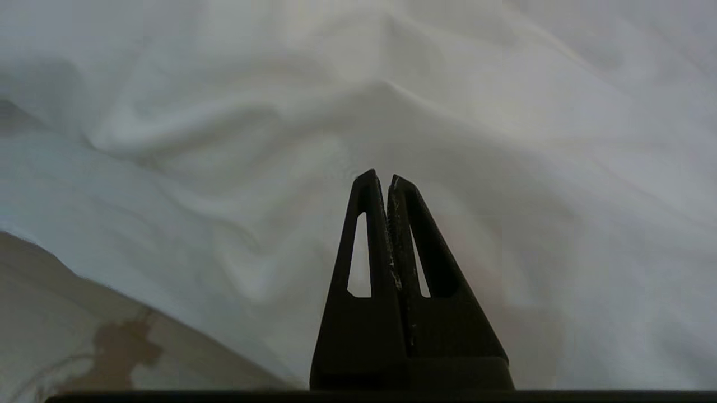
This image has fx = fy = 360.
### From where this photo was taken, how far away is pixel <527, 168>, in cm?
19.0 centimetres

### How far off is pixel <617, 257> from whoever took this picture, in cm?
17.2 centimetres

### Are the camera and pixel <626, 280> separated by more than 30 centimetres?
no

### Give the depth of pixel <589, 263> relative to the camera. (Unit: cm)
17.1 centimetres

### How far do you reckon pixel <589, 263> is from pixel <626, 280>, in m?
0.018 metres

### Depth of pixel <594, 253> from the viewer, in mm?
173 millimetres

